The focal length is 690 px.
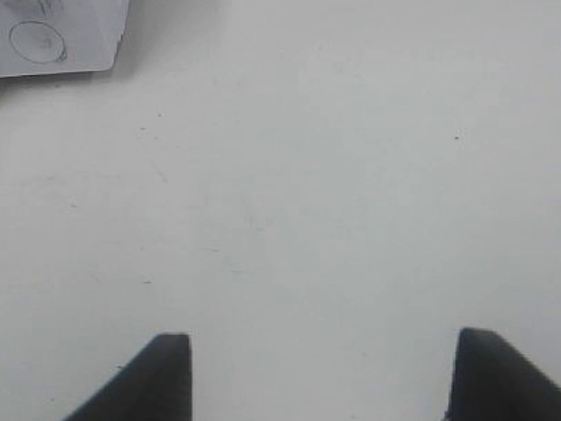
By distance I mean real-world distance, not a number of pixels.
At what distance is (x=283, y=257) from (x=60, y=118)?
20.8 cm

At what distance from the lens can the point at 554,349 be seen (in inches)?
14.75

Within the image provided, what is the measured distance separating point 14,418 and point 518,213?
1.028 ft

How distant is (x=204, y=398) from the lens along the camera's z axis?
14.74 inches

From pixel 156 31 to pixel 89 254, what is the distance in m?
0.220

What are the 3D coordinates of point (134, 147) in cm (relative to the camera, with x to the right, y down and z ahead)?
(-10.2, -4.4, 49.3)

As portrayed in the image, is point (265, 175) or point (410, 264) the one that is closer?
point (410, 264)

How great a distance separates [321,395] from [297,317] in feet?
0.160

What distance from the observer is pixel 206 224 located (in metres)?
0.446

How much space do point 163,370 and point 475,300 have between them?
12.76 inches

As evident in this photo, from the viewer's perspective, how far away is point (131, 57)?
553 mm

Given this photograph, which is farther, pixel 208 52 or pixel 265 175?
pixel 208 52

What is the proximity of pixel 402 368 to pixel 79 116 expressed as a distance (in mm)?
298

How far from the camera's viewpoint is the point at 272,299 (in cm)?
40.8

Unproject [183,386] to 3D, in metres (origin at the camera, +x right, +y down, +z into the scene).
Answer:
(-0.015, 0.028, 0.114)

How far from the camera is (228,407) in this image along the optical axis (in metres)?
0.370

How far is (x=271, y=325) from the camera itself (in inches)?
15.65

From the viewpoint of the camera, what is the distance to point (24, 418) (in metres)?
0.376

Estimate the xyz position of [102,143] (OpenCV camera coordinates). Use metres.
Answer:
(-0.125, -0.047, 0.498)

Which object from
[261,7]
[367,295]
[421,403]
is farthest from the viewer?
[261,7]

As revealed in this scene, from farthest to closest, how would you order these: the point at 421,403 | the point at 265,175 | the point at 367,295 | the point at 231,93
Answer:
the point at 231,93 > the point at 265,175 > the point at 367,295 > the point at 421,403

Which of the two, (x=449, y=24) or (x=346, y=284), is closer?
(x=346, y=284)

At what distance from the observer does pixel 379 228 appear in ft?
1.423
